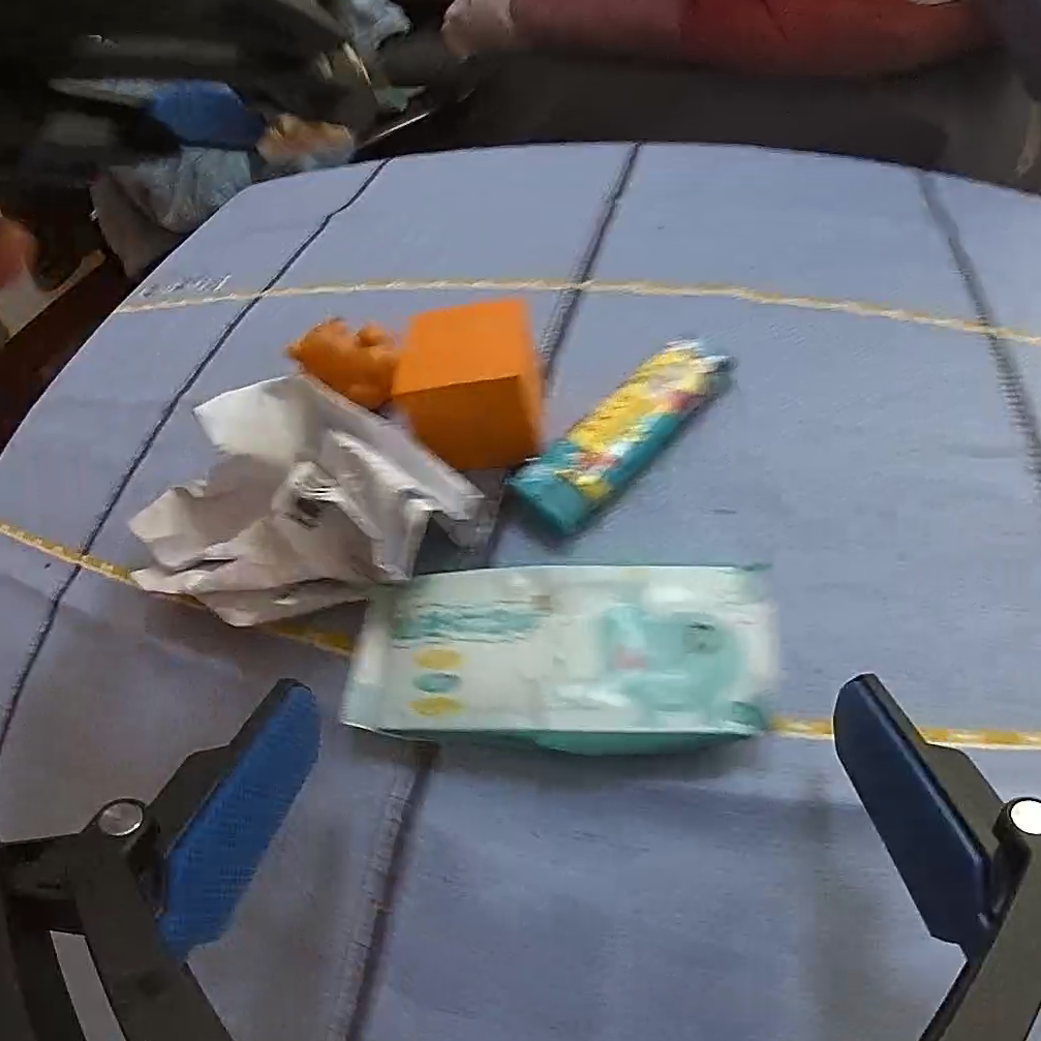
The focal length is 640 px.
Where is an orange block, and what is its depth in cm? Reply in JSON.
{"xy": [470, 391], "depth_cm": 16.5}
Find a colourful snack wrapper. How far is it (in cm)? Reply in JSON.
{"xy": [624, 433], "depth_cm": 17.7}
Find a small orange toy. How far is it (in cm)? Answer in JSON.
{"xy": [344, 355], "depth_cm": 20.2}
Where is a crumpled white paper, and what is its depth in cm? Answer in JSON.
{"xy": [295, 515], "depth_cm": 14.6}
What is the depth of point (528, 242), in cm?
27.0
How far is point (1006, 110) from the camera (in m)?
0.322
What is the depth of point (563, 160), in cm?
32.6
